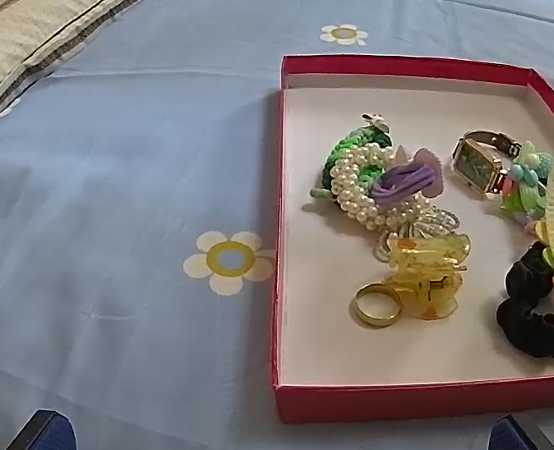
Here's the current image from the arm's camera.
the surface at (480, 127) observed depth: 353 mm
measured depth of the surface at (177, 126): 369 mm
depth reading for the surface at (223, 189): 309 mm
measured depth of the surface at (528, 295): 216 mm
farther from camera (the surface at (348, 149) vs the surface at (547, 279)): the surface at (348, 149)
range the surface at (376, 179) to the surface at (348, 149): 23 mm
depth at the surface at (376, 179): 288 mm
